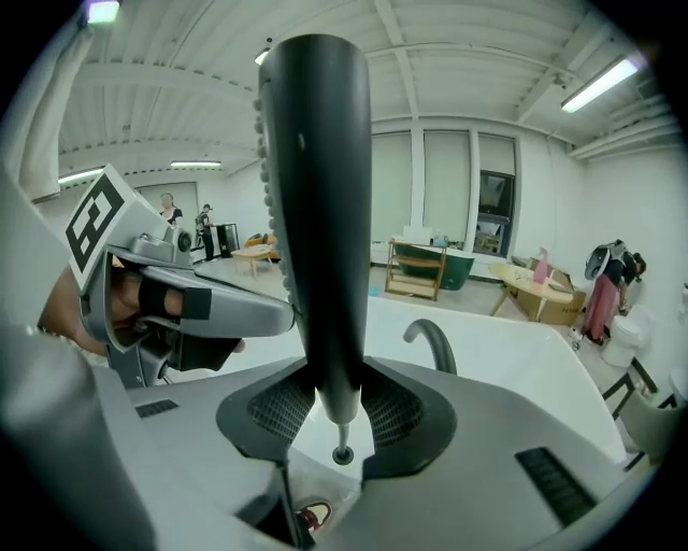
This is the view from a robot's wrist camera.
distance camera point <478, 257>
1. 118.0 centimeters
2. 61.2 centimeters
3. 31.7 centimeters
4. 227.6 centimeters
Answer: 4. 227.6 centimeters
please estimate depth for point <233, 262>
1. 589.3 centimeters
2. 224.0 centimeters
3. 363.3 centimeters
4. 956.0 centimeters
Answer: 3. 363.3 centimeters
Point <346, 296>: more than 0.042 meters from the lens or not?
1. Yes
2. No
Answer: 1. Yes
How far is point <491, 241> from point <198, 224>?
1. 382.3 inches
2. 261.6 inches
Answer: 2. 261.6 inches
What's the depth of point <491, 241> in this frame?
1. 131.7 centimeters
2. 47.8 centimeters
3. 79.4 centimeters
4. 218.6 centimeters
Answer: 4. 218.6 centimeters
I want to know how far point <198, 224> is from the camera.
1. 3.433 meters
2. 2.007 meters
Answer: 1. 3.433 meters
